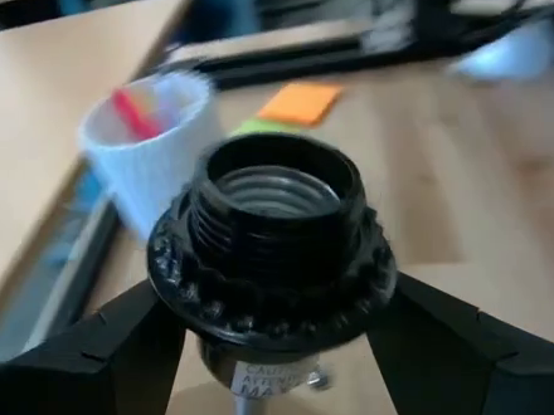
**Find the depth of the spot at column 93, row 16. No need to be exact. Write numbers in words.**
one thousand forty-two millimetres

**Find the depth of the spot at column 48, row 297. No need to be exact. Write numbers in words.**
three hundred eighty-six millimetres

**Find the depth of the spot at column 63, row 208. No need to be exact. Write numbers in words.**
five hundred eleven millimetres

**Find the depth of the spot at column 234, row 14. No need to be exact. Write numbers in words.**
two thousand one hundred twenty-nine millimetres

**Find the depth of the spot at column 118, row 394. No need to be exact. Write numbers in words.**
fifty-eight millimetres

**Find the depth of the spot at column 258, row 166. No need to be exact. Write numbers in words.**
eighty-six millimetres

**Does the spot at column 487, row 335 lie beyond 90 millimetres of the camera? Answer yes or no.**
no

